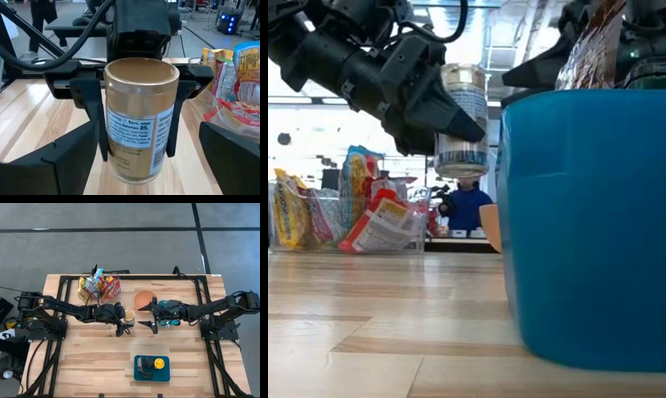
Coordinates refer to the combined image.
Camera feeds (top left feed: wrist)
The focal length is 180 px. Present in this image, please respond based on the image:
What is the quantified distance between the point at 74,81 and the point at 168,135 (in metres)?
0.10

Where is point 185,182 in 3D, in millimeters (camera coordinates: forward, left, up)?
(278, -89, -137)

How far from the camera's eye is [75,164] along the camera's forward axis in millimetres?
75

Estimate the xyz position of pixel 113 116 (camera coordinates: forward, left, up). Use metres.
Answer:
(0.139, 0.013, -0.015)

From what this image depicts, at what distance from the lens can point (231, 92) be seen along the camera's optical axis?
39.7cm

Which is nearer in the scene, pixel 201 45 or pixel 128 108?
pixel 128 108

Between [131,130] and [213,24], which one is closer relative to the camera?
[131,130]

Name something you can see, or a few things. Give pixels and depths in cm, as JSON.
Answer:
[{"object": "jar", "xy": [141, 116], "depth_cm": 13.0}]

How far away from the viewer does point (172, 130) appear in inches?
6.78

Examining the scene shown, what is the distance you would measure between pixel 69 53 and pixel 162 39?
0.269 feet

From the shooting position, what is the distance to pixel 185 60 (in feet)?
2.37

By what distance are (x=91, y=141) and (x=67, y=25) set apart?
41.16 inches

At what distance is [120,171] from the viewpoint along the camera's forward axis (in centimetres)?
17.1

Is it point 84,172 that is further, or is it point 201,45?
point 201,45

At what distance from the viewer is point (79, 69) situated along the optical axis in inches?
7.11

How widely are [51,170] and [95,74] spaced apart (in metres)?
0.13

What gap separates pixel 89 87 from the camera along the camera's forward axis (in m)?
0.17

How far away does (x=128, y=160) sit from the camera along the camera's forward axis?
0.514 ft
